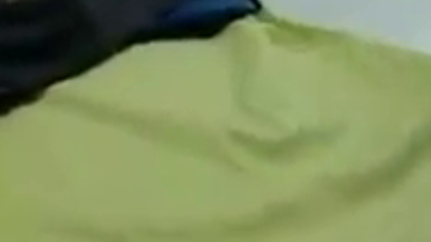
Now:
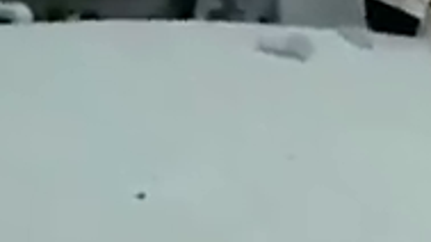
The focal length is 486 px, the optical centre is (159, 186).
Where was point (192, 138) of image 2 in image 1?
out of view
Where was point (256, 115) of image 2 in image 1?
out of view
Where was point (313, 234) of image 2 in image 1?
out of view
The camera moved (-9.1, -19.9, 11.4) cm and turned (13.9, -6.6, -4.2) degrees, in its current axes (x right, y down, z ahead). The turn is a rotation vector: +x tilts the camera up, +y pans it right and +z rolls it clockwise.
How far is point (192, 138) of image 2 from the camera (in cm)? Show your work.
Match in image 1: out of view, so can't triangulate
Depth by eye ≈ 60.5 cm
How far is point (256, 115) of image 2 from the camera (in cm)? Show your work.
Match in image 1: out of view, so can't triangulate
Depth by eye ≈ 70.2 cm
